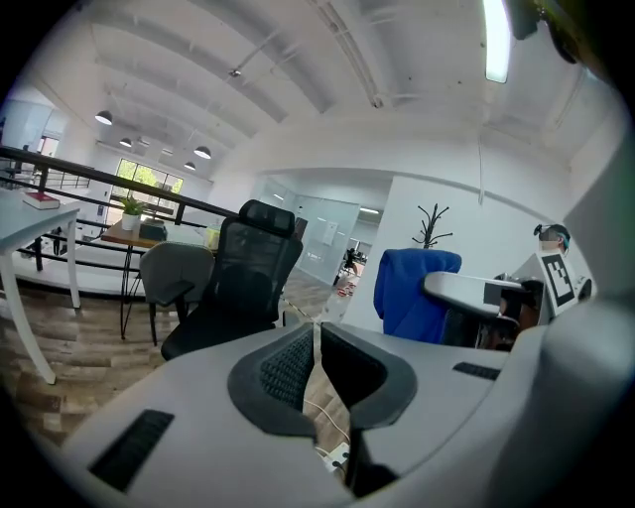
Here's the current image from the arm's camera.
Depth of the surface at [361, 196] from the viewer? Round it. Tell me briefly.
About 371 cm from the camera.
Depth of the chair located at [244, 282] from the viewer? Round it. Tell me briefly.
About 86 cm from the camera.
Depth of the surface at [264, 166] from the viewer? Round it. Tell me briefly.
About 319 cm from the camera.
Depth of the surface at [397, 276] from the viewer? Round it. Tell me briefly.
About 14 cm from the camera.
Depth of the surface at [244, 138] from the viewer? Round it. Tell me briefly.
About 390 cm from the camera.
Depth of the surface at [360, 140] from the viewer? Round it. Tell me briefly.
About 189 cm from the camera.
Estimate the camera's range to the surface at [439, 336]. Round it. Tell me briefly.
11 cm from the camera.
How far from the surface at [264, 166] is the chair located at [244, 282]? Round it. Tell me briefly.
About 332 cm apart.
